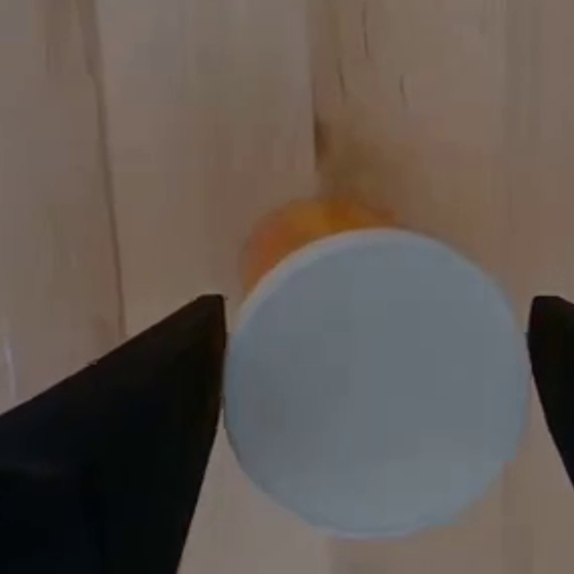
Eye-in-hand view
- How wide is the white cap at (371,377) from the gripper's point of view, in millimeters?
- About 44 millimeters.
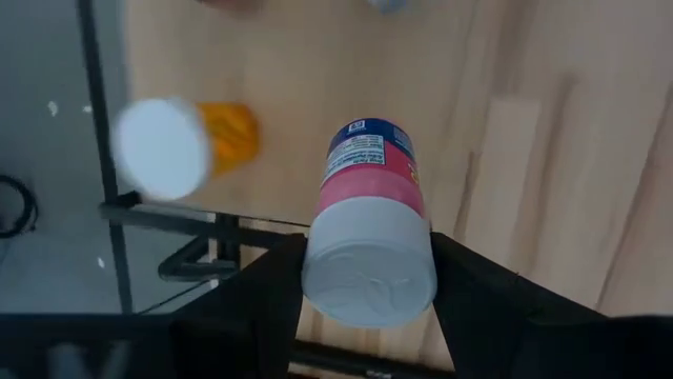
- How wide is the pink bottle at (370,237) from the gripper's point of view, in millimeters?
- About 34 millimeters.
